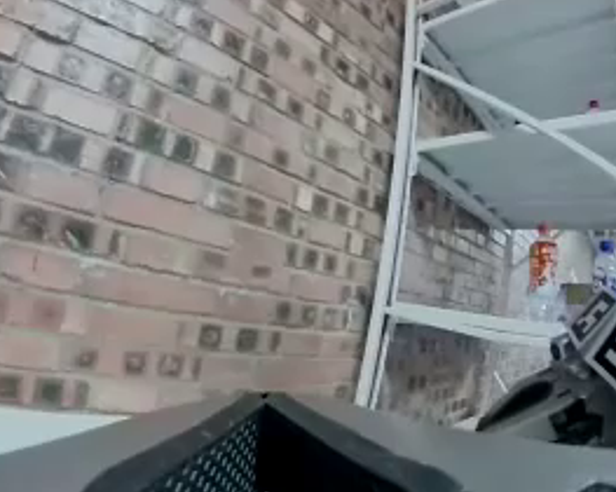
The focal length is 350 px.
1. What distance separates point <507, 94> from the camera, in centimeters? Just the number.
122.0
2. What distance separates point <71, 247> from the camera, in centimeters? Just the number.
45.6
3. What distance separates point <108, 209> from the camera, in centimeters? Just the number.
49.1
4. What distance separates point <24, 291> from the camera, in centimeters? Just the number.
41.2
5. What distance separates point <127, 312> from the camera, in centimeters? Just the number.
52.0
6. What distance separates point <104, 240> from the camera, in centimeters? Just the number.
48.9
